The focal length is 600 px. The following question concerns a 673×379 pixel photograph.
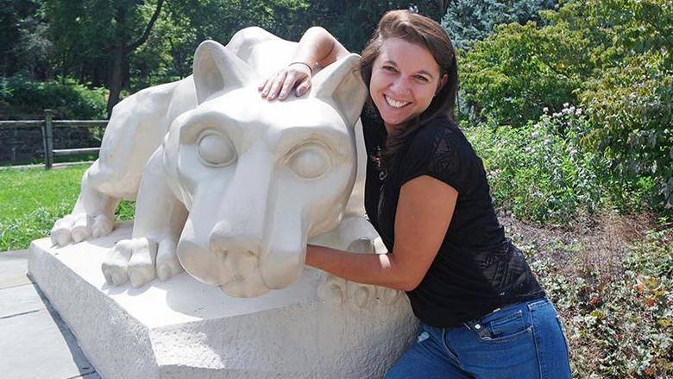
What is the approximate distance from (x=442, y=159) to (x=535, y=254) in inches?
112

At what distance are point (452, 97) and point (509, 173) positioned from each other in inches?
196

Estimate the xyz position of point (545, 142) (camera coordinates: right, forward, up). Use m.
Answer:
(2.31, 6.61, 0.52)

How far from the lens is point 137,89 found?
2689 centimetres

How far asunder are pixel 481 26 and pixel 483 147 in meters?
10.5

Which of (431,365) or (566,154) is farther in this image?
(566,154)

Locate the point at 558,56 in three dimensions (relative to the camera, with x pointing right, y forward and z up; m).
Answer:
(4.18, 11.26, 2.50)

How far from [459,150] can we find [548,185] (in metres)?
4.60

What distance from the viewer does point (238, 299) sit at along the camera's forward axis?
84.7 inches

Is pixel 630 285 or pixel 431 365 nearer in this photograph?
pixel 431 365

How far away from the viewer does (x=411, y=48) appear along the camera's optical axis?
1749mm

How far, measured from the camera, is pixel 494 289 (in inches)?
73.5

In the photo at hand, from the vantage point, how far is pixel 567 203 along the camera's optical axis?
18.5ft

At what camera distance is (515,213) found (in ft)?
19.2

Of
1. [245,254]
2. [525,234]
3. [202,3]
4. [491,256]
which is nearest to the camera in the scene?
[245,254]

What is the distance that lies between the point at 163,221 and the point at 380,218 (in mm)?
1015

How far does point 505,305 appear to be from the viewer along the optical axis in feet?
6.10

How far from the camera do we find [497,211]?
19.8ft

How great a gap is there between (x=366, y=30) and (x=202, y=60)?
73.0 ft

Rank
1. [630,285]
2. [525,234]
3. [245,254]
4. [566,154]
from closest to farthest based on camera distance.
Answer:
1. [245,254]
2. [630,285]
3. [525,234]
4. [566,154]

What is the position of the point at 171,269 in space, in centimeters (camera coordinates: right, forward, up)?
(-66, 239, -32)

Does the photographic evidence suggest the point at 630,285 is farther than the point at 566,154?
No

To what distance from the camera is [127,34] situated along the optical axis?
23062 millimetres
